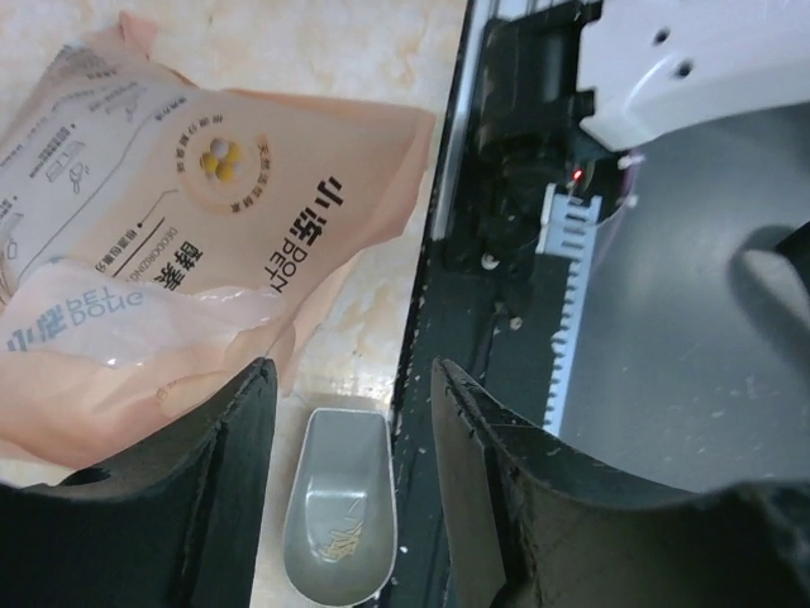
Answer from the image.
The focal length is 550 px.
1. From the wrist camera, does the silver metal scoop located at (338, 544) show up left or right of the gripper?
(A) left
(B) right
(A)
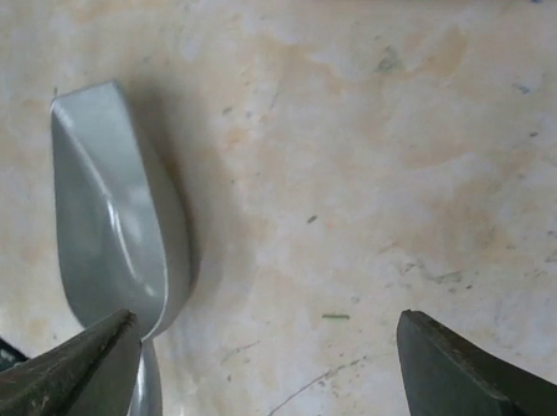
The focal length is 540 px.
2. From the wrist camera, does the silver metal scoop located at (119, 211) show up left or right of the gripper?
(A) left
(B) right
(A)
